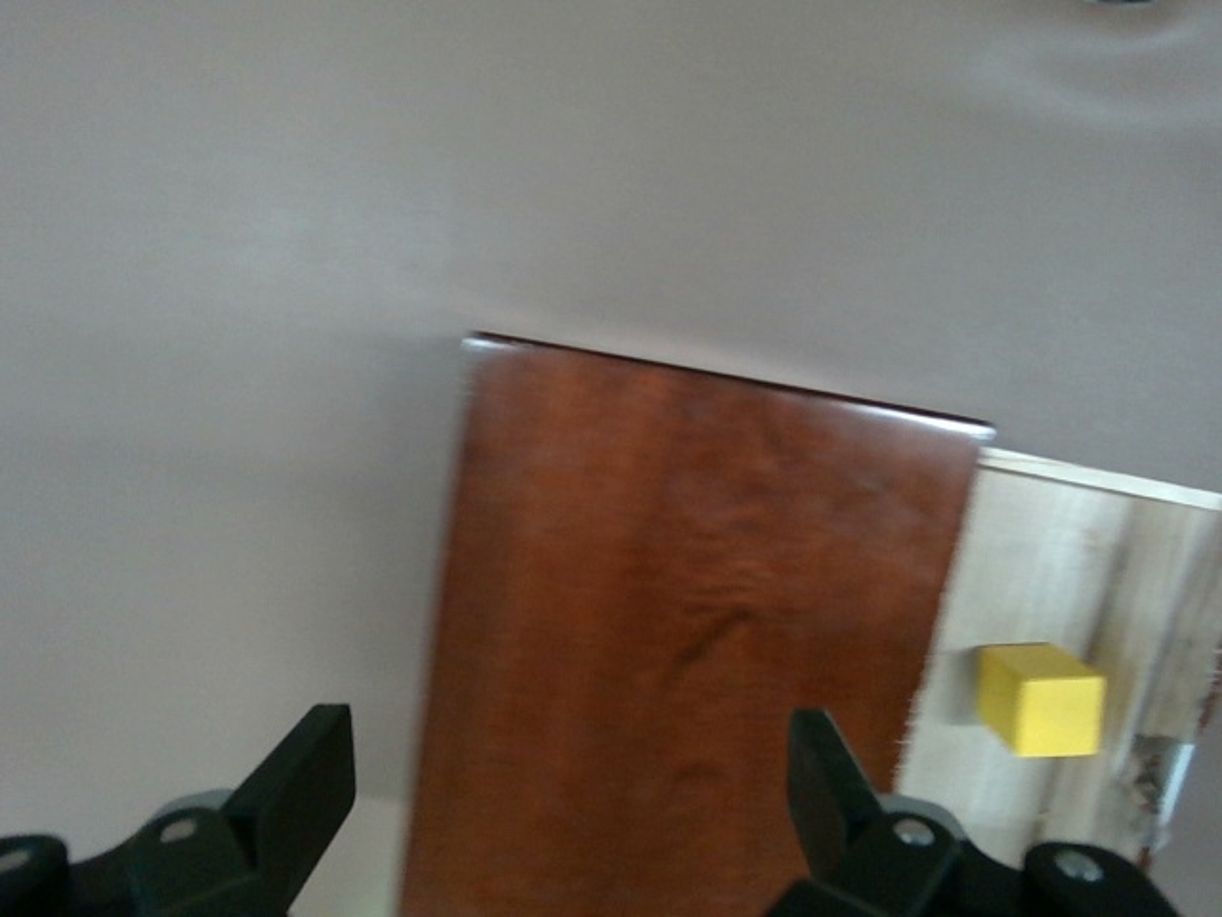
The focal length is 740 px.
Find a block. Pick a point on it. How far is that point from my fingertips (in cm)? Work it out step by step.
Where the fingertips would meet: pixel (570, 746), depth ≈ 16.4 cm
Block: pixel (1041, 698), depth ≈ 43.7 cm
Ahead = object depth − fingertip depth = 43.7 − 16.4 = 27.3 cm
Right of the fingertips ≈ 26.3 cm
Down from the fingertips ≈ 7.6 cm
Total distance = √(ahead² + right² + down²) = √(27.3² + 26.3² + 7.6²) = 38.7 cm
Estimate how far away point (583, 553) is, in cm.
37.6
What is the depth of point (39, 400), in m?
0.597
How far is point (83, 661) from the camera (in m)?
0.626
